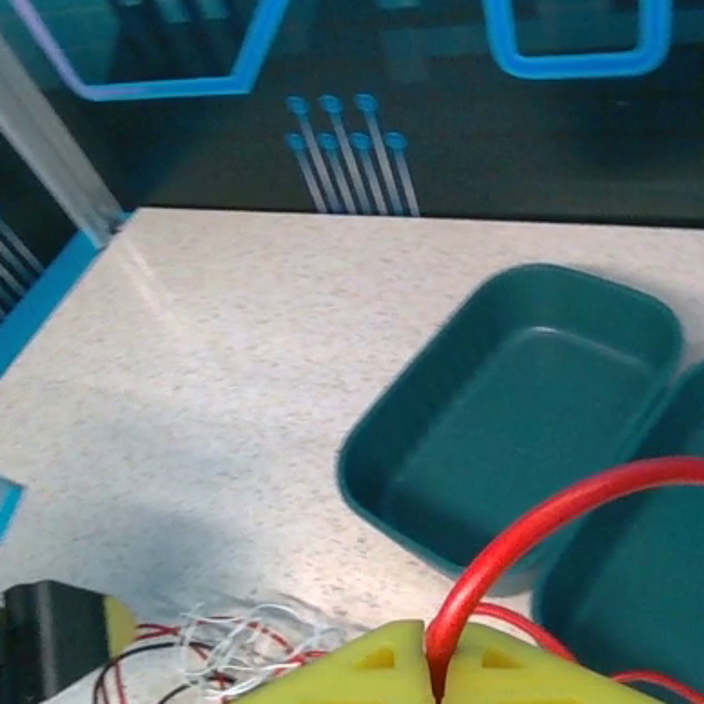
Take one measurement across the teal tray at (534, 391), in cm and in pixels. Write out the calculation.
True size ≈ 24.4 cm
Edges: (401, 541), (626, 287)
Size in the image = √((626 - 401)² + (541 - 287)²) = 339 px
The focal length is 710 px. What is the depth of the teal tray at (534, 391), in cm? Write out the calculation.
Depth = focal length · true size / size in the image = 710 · 24.4 / 339 = 51.1 cm
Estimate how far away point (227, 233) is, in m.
0.785
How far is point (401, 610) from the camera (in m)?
0.474
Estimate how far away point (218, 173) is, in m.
0.776
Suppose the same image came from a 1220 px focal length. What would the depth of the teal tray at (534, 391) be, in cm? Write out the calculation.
Depth = focal length · true size / size in the image = 1220 · 24.4 / 339 = 87.8 cm
